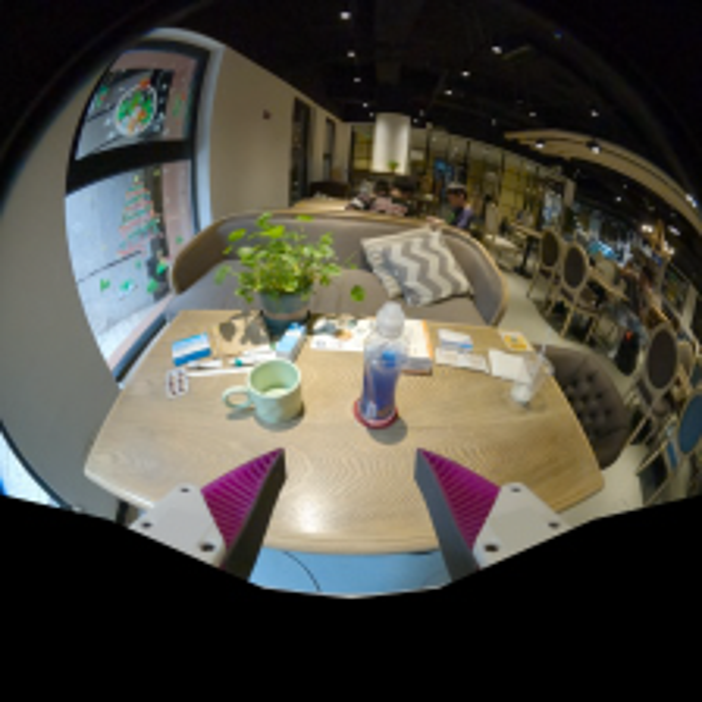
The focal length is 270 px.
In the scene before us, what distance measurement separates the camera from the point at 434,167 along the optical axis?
15.983 ft

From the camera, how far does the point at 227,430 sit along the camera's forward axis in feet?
1.52

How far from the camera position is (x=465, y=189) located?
7.592 feet

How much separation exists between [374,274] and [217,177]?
1387mm

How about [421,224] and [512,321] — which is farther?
[512,321]

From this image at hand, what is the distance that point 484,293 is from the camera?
4.448ft

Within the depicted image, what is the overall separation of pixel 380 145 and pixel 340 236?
4.09 meters

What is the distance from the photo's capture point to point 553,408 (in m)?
0.56

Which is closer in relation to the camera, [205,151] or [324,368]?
[324,368]

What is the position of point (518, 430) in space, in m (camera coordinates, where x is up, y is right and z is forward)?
(-0.180, 0.368, 0.506)

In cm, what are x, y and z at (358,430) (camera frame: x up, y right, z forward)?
(-15.3, 1.1, 49.9)

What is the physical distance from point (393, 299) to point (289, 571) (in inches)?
53.89

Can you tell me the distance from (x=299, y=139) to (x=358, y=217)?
309.3cm

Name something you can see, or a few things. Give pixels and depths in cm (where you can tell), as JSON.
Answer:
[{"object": "bottle", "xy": [383, 368], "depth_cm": 40.4}, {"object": "mug", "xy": [274, 393]}]

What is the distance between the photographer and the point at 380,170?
4.38 m

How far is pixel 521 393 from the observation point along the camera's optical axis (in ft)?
1.85

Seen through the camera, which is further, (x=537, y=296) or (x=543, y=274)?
(x=537, y=296)

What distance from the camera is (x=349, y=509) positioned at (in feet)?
1.23
